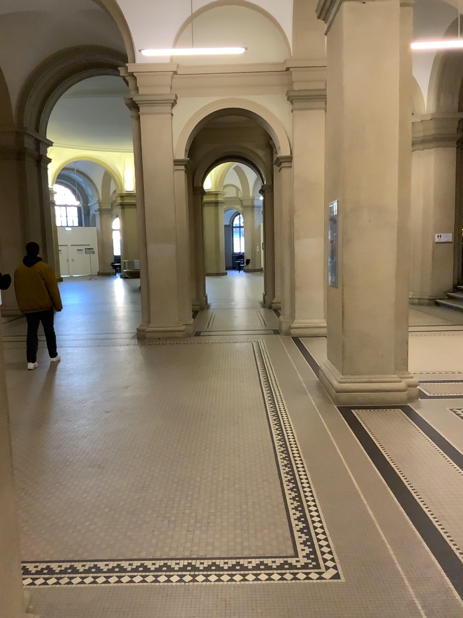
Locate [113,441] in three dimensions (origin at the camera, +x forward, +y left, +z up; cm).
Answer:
(429, 98, -117)

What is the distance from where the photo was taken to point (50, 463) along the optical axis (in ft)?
12.9

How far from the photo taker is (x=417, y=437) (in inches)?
167

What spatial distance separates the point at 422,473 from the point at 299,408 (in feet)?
5.12

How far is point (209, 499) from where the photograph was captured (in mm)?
3293

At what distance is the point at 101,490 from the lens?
11.4 ft

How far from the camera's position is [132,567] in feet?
8.57

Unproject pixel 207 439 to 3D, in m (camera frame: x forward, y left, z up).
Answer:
(4.29, 0.19, -1.15)

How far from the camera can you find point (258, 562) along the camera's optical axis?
2.63m

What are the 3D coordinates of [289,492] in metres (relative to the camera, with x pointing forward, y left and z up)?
(3.37, -0.39, -1.25)

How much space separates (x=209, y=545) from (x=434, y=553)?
1.18 metres

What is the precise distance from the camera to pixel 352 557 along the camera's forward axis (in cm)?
266

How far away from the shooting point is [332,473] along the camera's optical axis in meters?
3.63

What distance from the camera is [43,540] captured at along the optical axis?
287 cm
